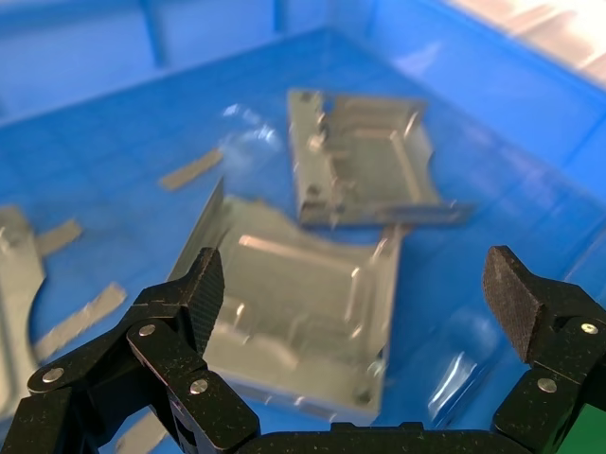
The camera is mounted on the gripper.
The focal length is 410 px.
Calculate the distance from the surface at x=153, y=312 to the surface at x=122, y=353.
They're about 0.014 metres apart.
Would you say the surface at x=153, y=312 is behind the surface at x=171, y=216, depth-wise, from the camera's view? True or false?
False.
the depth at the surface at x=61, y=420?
0.081 metres.
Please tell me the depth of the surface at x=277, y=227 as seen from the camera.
The surface at x=277, y=227 sits about 0.242 metres away.
